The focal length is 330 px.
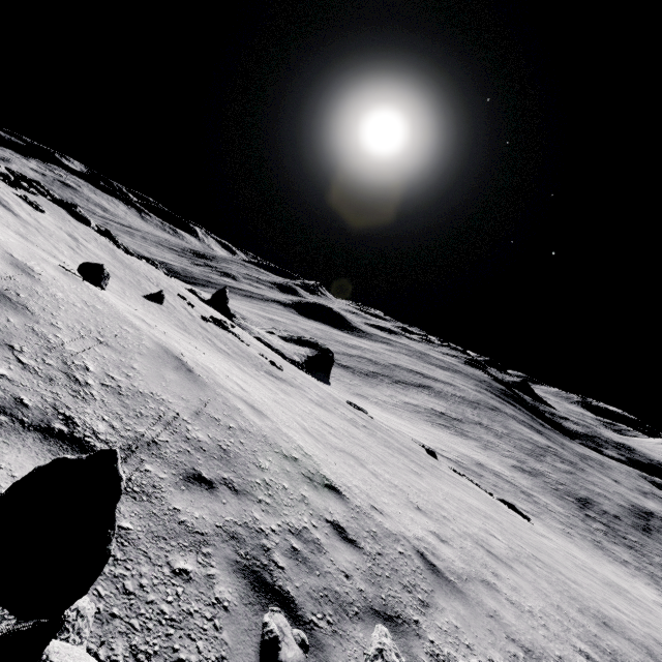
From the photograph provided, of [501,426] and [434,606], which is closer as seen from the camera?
[434,606]

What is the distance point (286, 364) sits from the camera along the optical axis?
23031 mm

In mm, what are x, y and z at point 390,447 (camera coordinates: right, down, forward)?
(2761, 5403, 15367)

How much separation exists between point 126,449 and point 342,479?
465 centimetres

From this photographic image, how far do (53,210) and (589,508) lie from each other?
192 feet

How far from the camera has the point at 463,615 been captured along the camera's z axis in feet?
17.3

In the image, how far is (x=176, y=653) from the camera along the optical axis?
87.9 inches

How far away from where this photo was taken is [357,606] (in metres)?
3.82

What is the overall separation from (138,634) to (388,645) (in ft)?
8.67

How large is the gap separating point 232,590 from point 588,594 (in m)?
13.2

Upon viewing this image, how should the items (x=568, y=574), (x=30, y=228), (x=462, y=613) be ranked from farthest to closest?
(x=568, y=574), (x=30, y=228), (x=462, y=613)

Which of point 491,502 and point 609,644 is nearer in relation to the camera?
point 609,644

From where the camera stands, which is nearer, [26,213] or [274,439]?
[274,439]

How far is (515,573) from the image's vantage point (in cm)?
869

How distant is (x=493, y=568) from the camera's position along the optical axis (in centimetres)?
810

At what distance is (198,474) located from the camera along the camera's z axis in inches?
151

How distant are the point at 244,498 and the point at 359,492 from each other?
11.8 ft

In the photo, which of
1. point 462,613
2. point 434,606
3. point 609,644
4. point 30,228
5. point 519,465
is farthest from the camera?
point 519,465

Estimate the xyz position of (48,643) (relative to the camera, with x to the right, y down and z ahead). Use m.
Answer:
(-1.41, 1.56, 1.65)

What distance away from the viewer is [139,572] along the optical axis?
250cm

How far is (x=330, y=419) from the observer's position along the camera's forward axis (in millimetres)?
13383

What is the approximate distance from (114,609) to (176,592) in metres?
0.48

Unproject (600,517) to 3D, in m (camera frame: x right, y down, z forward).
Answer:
(32.36, 22.42, 39.75)
